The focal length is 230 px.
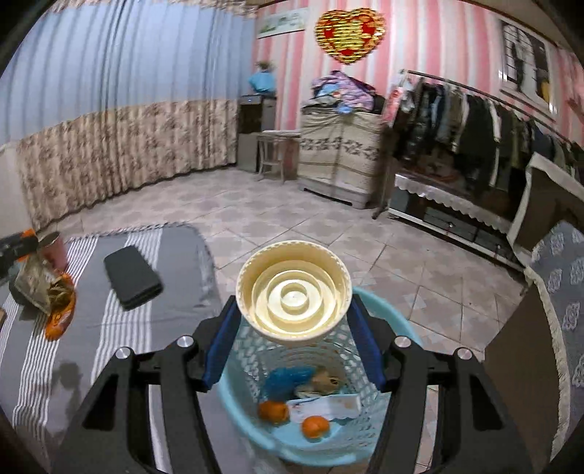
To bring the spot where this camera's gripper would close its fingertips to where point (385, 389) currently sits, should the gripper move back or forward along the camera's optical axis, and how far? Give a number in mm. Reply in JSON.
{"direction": "back", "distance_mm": 70}

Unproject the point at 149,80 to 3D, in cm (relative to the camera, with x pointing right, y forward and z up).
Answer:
(-150.8, 155.7, 168.5)

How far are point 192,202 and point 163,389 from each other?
198.0 cm

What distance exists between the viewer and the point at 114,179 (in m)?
1.753

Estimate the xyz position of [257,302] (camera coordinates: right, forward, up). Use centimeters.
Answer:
(-1.9, 11.6, -3.4)

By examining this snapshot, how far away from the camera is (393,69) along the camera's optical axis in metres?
1.584

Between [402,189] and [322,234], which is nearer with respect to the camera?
[322,234]

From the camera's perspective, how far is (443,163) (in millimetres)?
1672

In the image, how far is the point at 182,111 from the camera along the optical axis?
2069mm

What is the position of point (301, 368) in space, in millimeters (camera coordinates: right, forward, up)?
(17, 390, -254)

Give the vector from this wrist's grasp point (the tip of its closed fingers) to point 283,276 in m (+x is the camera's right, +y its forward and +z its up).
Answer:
(-0.006, -0.003, 0.015)

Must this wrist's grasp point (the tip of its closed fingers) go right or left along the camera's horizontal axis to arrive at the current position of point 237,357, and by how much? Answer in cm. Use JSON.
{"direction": "left", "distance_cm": 7.0}

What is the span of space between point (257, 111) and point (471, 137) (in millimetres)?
2321

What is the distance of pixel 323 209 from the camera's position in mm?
1886

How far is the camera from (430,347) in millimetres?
751

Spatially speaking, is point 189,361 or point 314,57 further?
point 314,57

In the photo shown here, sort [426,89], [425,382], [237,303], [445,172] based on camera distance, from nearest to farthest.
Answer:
[425,382]
[237,303]
[426,89]
[445,172]

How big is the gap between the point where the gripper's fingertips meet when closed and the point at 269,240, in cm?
127.1

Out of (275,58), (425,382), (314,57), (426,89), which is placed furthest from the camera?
(275,58)

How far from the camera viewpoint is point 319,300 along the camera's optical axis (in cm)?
11.3

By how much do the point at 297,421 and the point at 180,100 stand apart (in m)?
2.861

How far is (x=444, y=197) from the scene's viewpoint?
1.512 meters

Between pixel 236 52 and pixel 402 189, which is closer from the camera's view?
pixel 402 189

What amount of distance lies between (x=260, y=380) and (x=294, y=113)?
275.4 cm

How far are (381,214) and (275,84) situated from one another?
6.831ft

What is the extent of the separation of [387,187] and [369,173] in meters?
0.286

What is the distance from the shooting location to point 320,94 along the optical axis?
1757 mm
